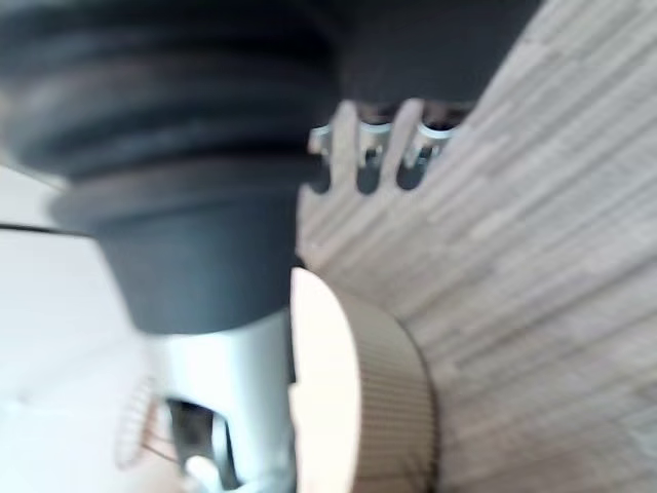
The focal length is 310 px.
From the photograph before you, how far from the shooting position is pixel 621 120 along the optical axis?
0.570 metres

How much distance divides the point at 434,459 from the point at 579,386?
30.5 centimetres

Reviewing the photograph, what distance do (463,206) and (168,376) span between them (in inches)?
32.75

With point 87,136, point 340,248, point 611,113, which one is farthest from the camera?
point 340,248

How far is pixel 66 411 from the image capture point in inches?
29.54

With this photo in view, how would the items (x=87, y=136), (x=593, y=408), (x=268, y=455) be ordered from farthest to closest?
1. (x=593, y=408)
2. (x=268, y=455)
3. (x=87, y=136)

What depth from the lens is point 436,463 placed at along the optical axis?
0.629 metres

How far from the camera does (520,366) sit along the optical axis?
57.4 cm

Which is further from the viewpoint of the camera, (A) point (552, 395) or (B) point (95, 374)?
(B) point (95, 374)

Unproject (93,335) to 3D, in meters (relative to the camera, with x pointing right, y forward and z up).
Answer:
(-0.669, 0.912, -0.227)

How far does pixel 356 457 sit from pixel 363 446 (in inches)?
0.85

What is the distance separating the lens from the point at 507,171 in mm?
721

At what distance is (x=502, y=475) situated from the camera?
54.0cm

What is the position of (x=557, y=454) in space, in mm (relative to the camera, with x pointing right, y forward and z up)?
(378, 490, -313)

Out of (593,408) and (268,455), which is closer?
(268,455)

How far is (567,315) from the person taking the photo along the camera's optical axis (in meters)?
0.546

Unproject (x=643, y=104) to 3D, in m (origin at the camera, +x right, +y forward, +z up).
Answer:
(0.587, 0.550, 0.281)

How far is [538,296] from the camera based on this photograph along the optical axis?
0.591 m

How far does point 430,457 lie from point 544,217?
20.74 inches

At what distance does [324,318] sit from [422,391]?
255 mm

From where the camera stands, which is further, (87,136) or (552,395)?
(552,395)

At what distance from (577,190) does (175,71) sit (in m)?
0.766

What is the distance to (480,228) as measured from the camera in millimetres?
725
